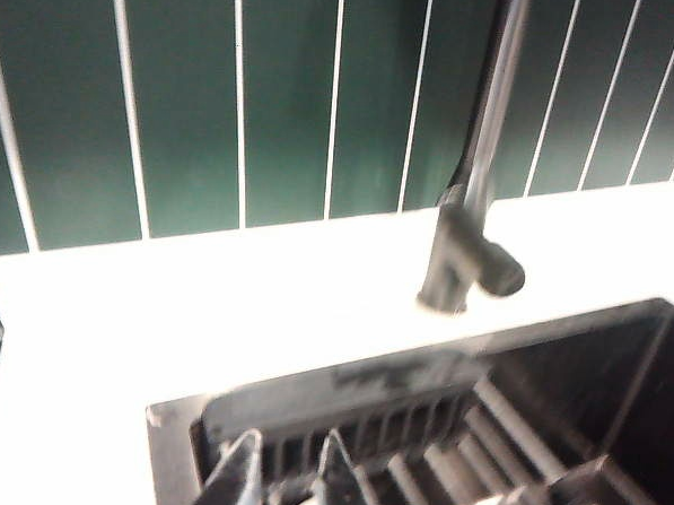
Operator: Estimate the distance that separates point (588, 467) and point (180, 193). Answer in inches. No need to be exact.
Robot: Roughly 20 inches in a straight line.
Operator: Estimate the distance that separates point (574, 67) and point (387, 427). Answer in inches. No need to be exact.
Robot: Roughly 15 inches in a straight line.
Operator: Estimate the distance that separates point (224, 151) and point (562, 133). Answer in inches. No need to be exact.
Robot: Roughly 14 inches in a straight line.
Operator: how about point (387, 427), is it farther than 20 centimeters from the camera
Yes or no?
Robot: Yes
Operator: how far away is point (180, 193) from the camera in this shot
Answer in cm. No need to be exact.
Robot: 41 centimeters.
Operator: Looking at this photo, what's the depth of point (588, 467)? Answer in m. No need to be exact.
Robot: I'd estimate 0.56 meters.
